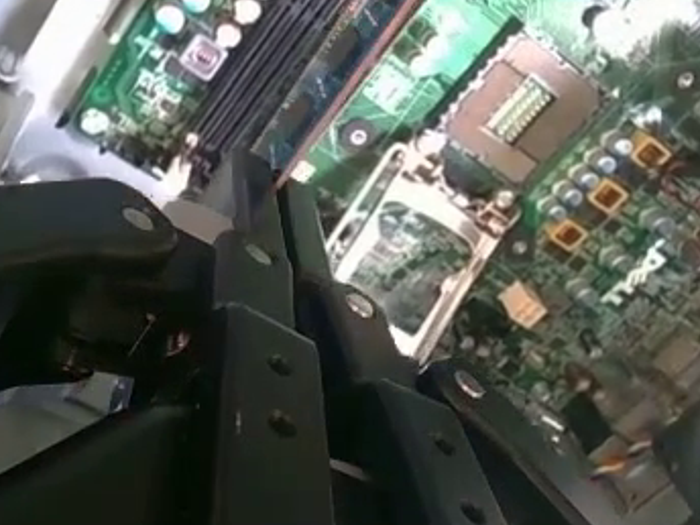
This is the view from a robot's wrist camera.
Q1. For the log: distance between the spot at pixel (x=513, y=428) and the spot at pixel (x=483, y=139) (mm)? No need to be exact.
A1. 170 mm.

Q2. What is the distance between the camera and the spot at pixel (x=43, y=106) (mm)? No need to be exact.
A2. 248 mm.

Q3. What's the length of the vector from the spot at pixel (x=458, y=391) to the spot at pixel (x=375, y=76) (mm)? No need to be exact.
A3. 159 mm.

Q4. What distance separates the spot at pixel (x=690, y=469) from the camera (mm)? No need to be exact.
A4. 274 mm.

Q5. Estimate how far from the lens the spot at pixel (x=513, y=428) is. Report lengths in mm. No need to be exact.
A5. 114 mm.

Q6. Assess if the spot at pixel (x=269, y=326) is at a larger distance from the camera than the spot at pixel (x=483, y=139). Return a boolean.
A6. False

Q7. Depth check: which is nearer the camera, the spot at pixel (x=458, y=391) or the spot at pixel (x=375, y=76)?
A7. The spot at pixel (x=458, y=391).

